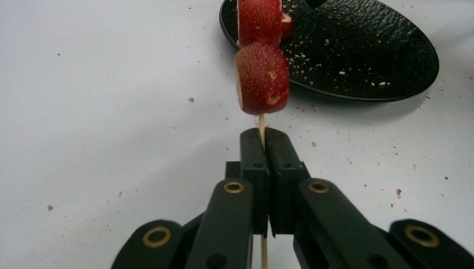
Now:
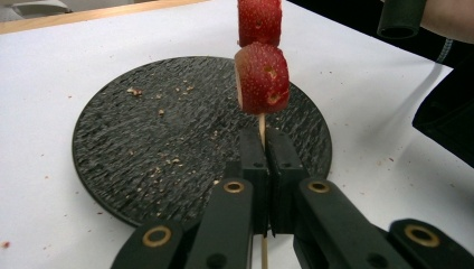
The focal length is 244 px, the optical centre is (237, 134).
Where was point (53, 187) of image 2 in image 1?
[206, 69]
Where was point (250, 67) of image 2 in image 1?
moved
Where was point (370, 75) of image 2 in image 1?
[452, 10]
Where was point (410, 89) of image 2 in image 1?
out of view
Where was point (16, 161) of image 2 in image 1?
[170, 49]
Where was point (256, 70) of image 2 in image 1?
moved
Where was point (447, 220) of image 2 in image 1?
out of view
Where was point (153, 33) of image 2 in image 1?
out of view
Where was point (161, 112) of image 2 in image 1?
hidden
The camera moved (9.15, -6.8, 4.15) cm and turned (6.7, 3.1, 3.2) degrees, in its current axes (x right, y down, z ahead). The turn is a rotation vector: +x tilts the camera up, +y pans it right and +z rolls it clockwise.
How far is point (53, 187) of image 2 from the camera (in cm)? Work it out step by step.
In image 1: (206, 69)
Lens distortion: small
Corrected for the turn = (206, 69) rotated by (-6.7, -3.1, -3.2) degrees = (191, 100)
Shift in x = 191 - 53 = 138 px
Pixels from centre = 191 - 237 = -46 px
Depth = (focal length × move right - pixels from centre × move ahead) / shift = (244 × 9.15 - (-46) × 4.15) / 138 = (2232.6 - (-190.9)) / 138 = 2423.5 / 138 = 17.6 cm
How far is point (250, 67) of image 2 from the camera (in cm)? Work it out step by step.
In image 1: it moved, so can't triangulate
Estimated depth ≈ 9.0 cm
